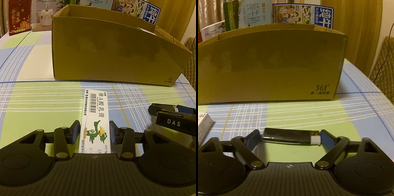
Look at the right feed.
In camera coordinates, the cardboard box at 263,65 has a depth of 0.16 m.
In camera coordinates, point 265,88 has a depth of 0.19 m.
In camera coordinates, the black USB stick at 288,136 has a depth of 0.14 m.
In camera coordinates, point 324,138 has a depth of 0.12 m.
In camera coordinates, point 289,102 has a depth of 0.21 m.
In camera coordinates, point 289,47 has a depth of 0.15 m.
